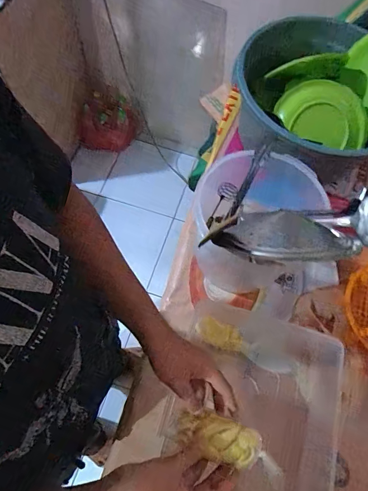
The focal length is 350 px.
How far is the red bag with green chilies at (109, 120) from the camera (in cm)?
173.3
